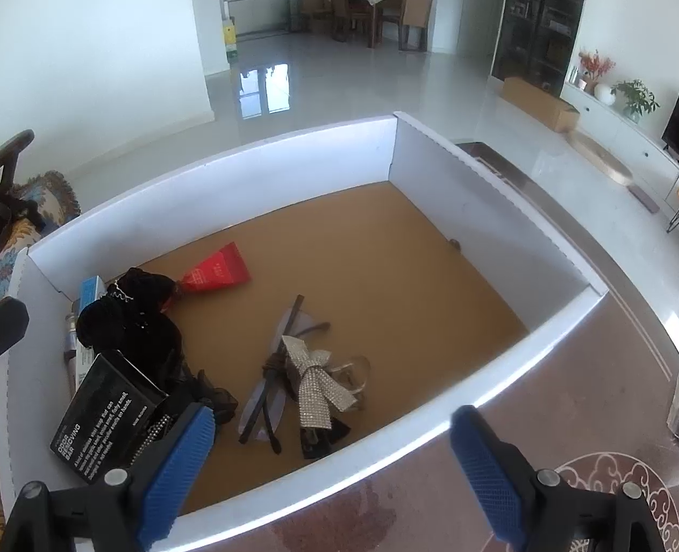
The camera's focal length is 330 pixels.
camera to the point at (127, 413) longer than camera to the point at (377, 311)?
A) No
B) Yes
A
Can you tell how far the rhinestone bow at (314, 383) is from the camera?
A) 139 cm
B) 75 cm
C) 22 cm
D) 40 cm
C
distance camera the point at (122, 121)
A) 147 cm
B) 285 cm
A
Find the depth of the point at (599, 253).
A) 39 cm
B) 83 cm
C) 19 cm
A
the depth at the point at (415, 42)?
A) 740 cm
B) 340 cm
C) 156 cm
B
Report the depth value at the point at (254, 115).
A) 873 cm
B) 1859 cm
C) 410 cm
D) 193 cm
D
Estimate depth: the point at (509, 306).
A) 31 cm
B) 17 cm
A
